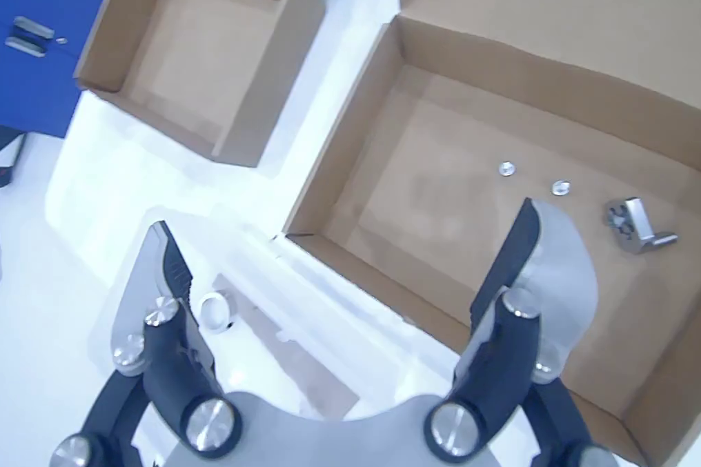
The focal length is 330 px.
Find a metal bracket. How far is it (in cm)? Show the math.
Position in the image: (637, 223)
Edges: (619, 245), (647, 217)
Span in pixels = √((647 - 619)² + (245 - 217)²) = 40 px
Real span ≈ 2.9 cm
Distance from the camera = focal length · real span / span in pixels = 330 · 2.9 / 40 = 23.9 cm
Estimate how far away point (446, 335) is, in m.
0.255
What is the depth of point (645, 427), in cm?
21.8
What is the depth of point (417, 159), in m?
0.327
